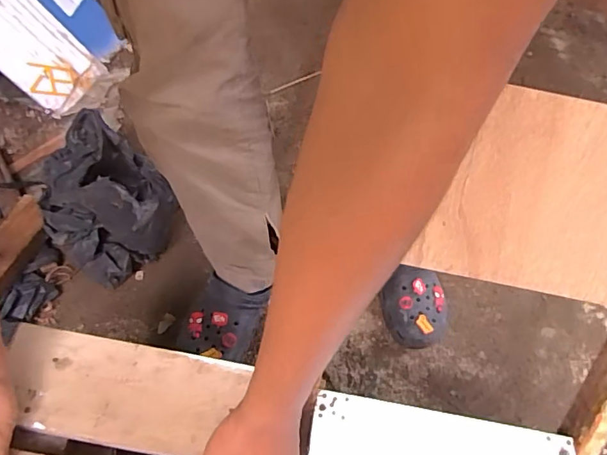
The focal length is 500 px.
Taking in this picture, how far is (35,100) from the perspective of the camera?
999 mm

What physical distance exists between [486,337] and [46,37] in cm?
103.3

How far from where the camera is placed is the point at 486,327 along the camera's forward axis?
0.852 meters

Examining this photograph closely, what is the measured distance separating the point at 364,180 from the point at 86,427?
37.2cm

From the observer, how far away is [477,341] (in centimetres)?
82.6

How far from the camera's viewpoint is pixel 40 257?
79.6 cm

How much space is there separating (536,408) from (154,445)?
0.626 m

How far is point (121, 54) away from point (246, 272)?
2.247 ft

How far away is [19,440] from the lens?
1.349ft

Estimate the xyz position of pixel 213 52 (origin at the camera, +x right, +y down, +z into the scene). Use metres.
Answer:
(-0.082, -0.153, 0.474)

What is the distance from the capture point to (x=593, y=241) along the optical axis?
1.393 feet

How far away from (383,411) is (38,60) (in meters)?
0.960

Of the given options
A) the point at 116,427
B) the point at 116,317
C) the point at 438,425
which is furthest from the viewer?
the point at 116,317

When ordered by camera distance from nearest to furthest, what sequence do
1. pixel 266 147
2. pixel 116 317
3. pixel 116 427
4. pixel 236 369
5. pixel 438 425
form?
1. pixel 116 427
2. pixel 236 369
3. pixel 438 425
4. pixel 266 147
5. pixel 116 317

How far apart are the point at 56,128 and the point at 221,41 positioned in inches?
26.64

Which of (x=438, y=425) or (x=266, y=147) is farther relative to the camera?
(x=266, y=147)

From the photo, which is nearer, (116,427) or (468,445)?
(116,427)

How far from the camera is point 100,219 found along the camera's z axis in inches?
29.27

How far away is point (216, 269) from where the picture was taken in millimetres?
746

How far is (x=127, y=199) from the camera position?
745 mm

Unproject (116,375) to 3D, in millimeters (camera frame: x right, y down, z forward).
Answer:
(-184, 146, 465)

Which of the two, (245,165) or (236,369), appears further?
(245,165)

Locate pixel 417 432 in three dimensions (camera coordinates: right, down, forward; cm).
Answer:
(12.6, 23.1, 53.3)
